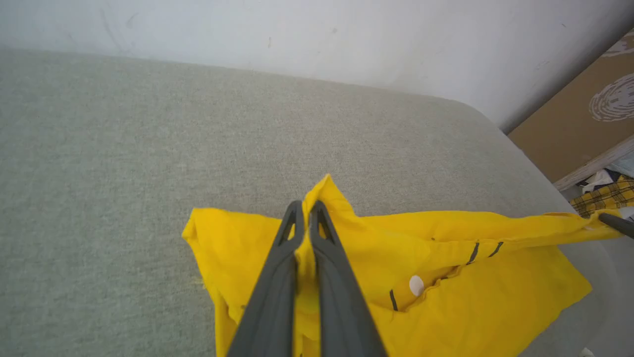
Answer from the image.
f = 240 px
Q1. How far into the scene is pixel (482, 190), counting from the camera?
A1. Its depth is about 34.6 cm.

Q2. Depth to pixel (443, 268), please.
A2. Roughly 23.0 cm from the viewpoint.

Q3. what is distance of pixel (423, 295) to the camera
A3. It's roughly 21.0 cm from the lens.

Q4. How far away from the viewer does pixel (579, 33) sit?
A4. Looks like 69.6 cm.

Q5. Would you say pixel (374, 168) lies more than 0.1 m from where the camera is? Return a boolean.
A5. true

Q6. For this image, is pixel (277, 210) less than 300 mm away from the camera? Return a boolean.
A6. true

